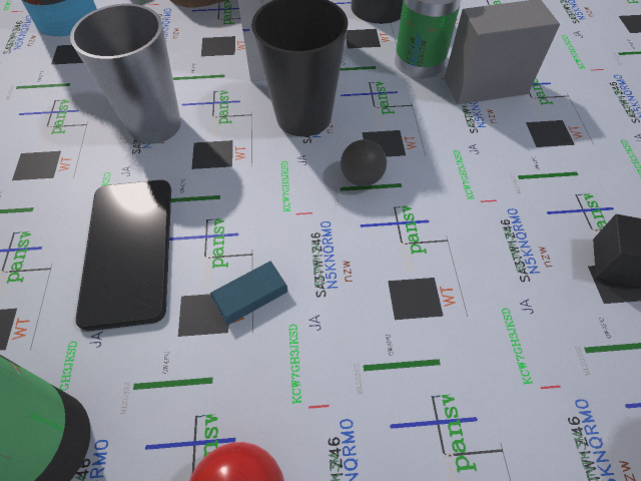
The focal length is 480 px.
Prompt: the spot at pixel (609, 95) further than 100 centimeters from cam
(1) No
(2) Yes
Response: (1)

Prompt: How far back from the lens is the cup at (300, 72)?
(1) 66.4 centimeters
(2) 41.1 centimeters
Response: (2)

Prompt: Say which is more distant from the camera: the spot at pixel (515, 89) or the ball at (364, 162).
(1) the ball at (364, 162)
(2) the spot at pixel (515, 89)
Response: (2)

Prompt: Camera-to-phone at (126, 257) range?
(1) 40.6 centimeters
(2) 69.9 centimeters
Response: (1)

